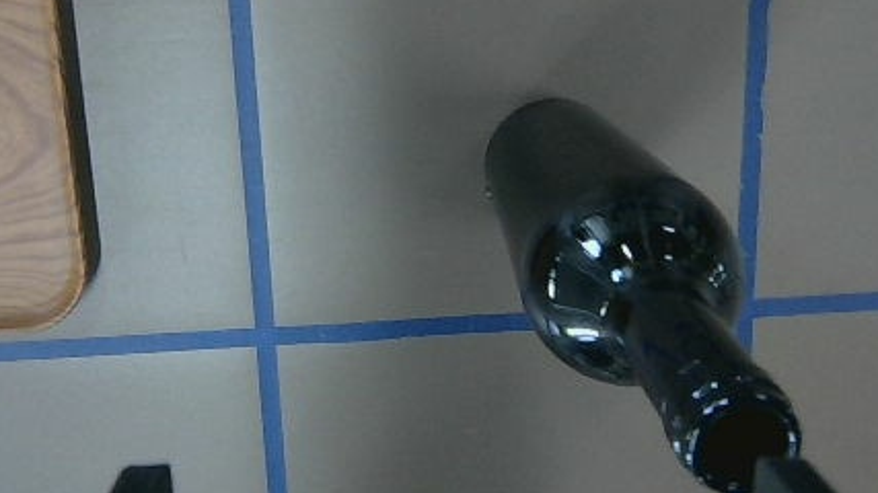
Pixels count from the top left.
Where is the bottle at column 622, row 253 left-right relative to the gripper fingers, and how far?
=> right: 6.0cm
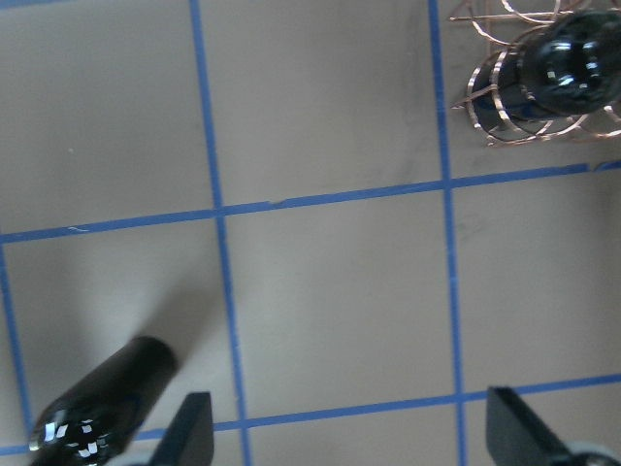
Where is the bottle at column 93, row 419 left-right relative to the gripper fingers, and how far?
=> left: 17.6cm
